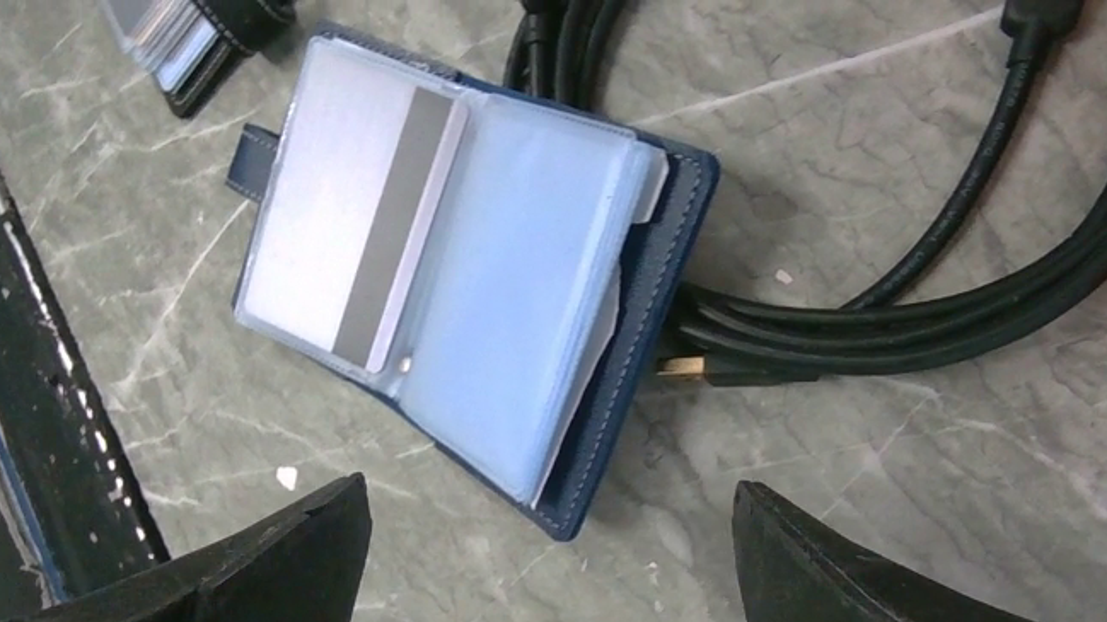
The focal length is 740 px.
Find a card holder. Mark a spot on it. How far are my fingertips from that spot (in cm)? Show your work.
Where the fingertips would meet: at (545, 498), depth ≈ 14.9 cm
Card holder: at (558, 230), depth ≈ 18.3 cm
Ahead = object depth − fingertip depth = 18.3 − 14.9 = 3.4 cm
Right of the fingertips ≈ 0.2 cm
Down from the fingertips ≈ -6.2 cm
Total distance = √(ahead² + right² + down²) = √(3.4² + 0.2² + (-6.2)²) = 7.1 cm
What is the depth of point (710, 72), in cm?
19.5
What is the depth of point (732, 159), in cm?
19.4
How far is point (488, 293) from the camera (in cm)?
19.9
